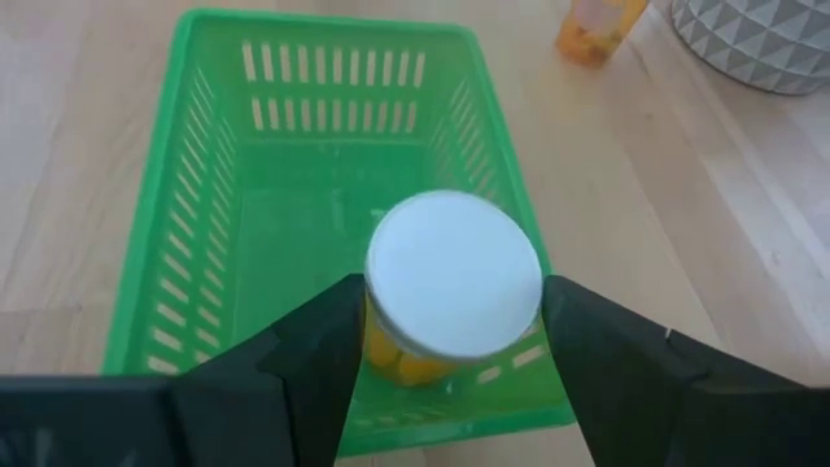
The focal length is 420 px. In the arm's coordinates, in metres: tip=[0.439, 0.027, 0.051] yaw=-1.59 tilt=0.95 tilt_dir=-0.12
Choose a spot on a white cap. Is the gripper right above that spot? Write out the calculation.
White cap: pixel (453, 271)
Where the gripper would land: (454, 303)
Error right in the picture ~ -0.002 m
Error up in the picture ~ 0.005 m
Picture right, in the arm's axes = (cos(yaw), sin(yaw)) = (cos(-1.59), sin(-1.59)) = (-0.019, -1.000)
Picture up, in the arm's axes = (-sin(yaw), cos(yaw)) = (1.000, -0.019)
Move = error right * picture right + error up * picture up = -0.002 * (-0.019, -1.000) + 0.005 * (1.000, -0.019) = (0.005, 0.002) m
Goal = tip + move = (0.439, 0.027) + (0.005, 0.002) = (0.444, 0.029) m
Distance to move = sqrt(0.005**2 + 0.002**2) = 0.005 m
Lined up (within 0.02 m)? 0.005 < 0.02, so yes
